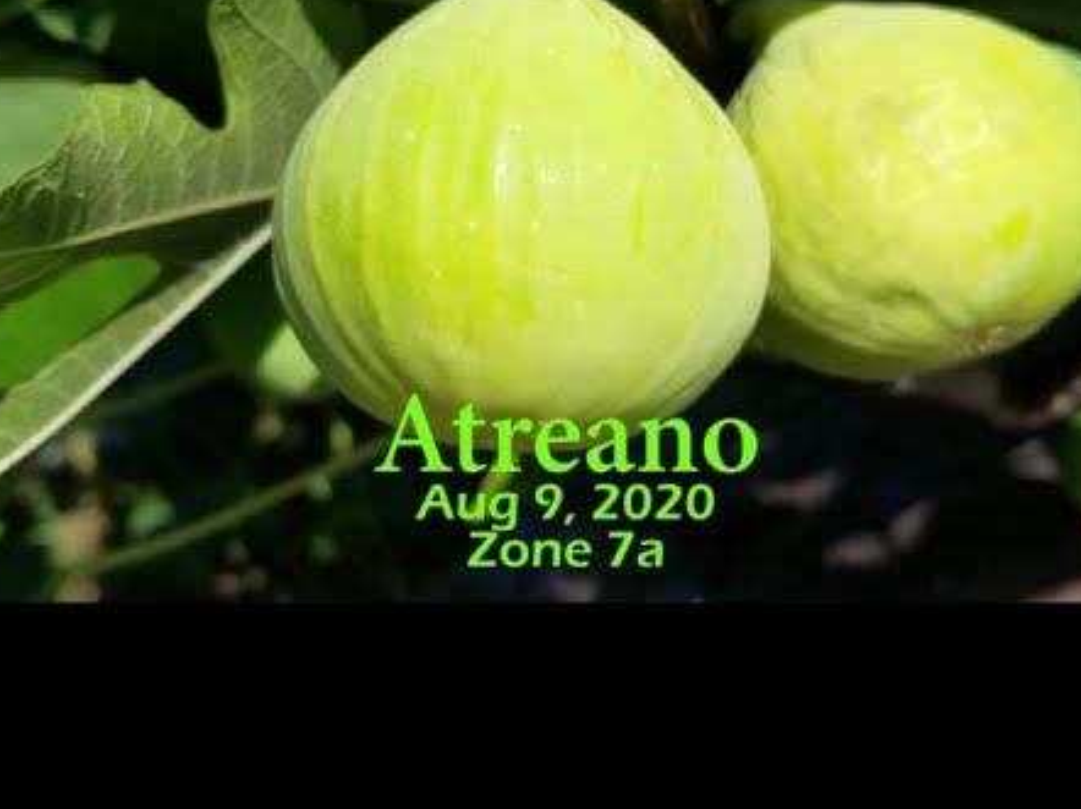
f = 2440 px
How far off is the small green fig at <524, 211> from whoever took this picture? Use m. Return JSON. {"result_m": 0.24}
